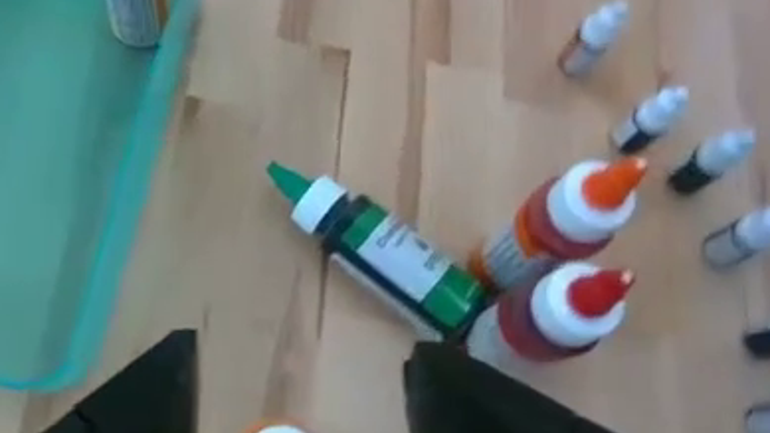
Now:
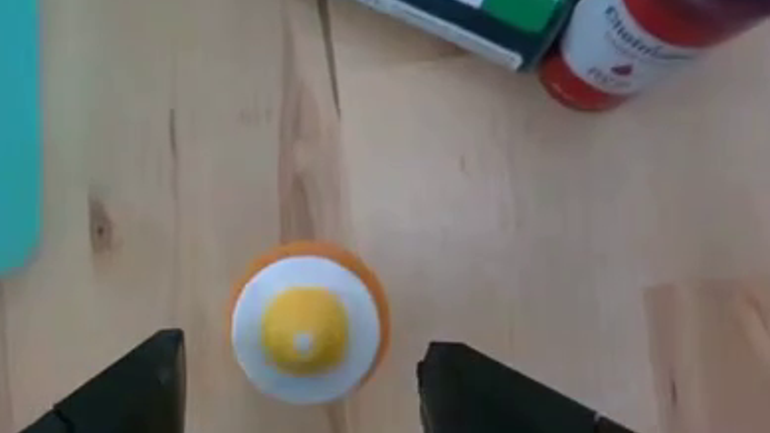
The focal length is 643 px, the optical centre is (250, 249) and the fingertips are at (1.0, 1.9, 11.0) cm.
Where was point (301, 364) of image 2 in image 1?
out of view
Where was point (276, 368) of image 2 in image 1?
out of view
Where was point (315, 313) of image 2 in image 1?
out of view
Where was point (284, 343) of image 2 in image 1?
out of view
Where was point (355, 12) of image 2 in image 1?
[345, 279]
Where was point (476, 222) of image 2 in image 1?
out of view
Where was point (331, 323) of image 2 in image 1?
out of view
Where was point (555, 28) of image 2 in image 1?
[464, 326]
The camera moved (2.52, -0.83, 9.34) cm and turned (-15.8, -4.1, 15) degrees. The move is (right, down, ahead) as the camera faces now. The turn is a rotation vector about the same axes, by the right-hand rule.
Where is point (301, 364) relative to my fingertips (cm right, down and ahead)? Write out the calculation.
Match in image 1: out of view, so can't triangulate
Estimated depth ≈ 10.9 cm
Right of the camera = (x − centre x) × depth ÷ focal length = (301 − 250) × 10.9 ÷ 643 = 0.9 cm
Down from the camera = (y − centre y) × depth ÷ focal length = (364 − 249) × 10.9 ÷ 643 = 1.9 cm
From the fingertips = (right, down, depth) − fingertips = (0.9, 1.9, 10.9) − (1.0, 1.9, 11.0) = (-0.1, 0.0, -0.1) cm
Between the fingers? yes
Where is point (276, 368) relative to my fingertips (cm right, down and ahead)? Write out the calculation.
Match in image 1: out of view, so can't triangulate
Estimated depth ≈ 11.2 cm
Right of the camera = (x − centre x) × depth ÷ focal length = (276 − 250) × 11.2 ÷ 643 = 0.5 cm
Down from the camera = (y − centre y) × depth ÷ focal length = (368 − 249) × 11.2 ÷ 643 = 2.1 cm
From the fingertips = (right, down, depth) − fingertips = (0.5, 2.1, 11.2) − (1.0, 1.9, 11.0) = (-0.5, 0.2, 0.2) cm
Between the fingers? yes
